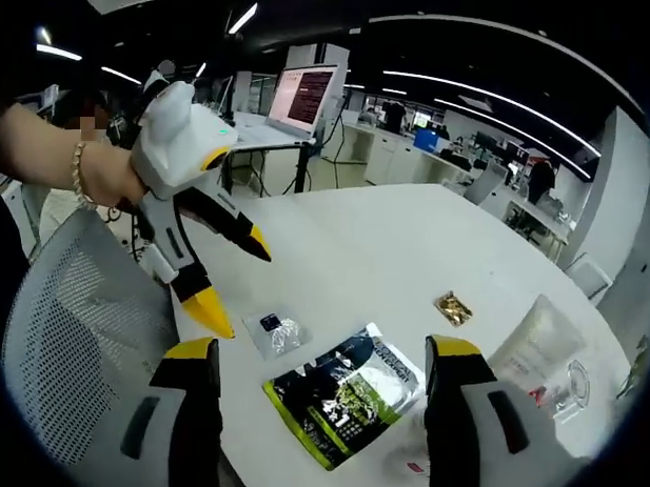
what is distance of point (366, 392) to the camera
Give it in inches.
That's 7.8 in.
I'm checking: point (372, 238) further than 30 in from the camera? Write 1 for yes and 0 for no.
0
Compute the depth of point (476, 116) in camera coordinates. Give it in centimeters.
Somewhere near 419.1 cm.
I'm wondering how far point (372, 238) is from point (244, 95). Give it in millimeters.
approx 5769 mm
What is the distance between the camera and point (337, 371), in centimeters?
I'd estimate 21.7 cm.
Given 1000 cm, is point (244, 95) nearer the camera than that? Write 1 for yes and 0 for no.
1
